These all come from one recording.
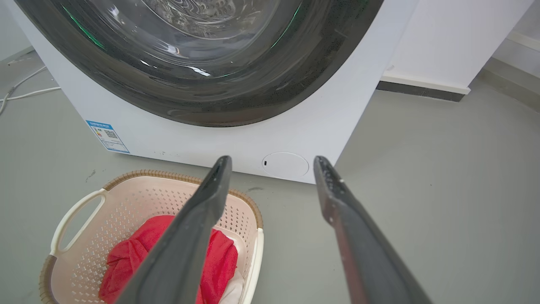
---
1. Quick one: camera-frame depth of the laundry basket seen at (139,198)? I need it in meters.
0.429
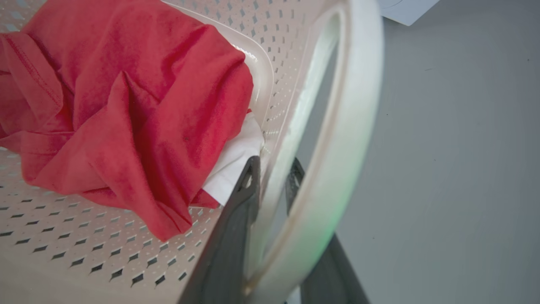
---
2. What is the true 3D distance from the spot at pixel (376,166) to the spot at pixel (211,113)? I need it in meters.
0.361
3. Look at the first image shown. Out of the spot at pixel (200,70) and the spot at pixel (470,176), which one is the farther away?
spot at pixel (470,176)
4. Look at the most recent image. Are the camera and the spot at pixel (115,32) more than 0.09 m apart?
yes
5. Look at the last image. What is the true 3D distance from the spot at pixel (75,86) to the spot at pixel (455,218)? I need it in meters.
0.616
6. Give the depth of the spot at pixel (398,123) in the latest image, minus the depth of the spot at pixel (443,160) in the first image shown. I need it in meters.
-0.251
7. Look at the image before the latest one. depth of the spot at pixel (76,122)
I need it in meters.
0.712
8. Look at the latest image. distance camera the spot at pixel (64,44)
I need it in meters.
0.171
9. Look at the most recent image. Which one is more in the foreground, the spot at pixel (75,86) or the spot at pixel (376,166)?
spot at pixel (75,86)
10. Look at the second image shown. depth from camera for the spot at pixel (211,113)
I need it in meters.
0.182
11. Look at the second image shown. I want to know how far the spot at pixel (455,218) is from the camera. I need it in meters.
0.399
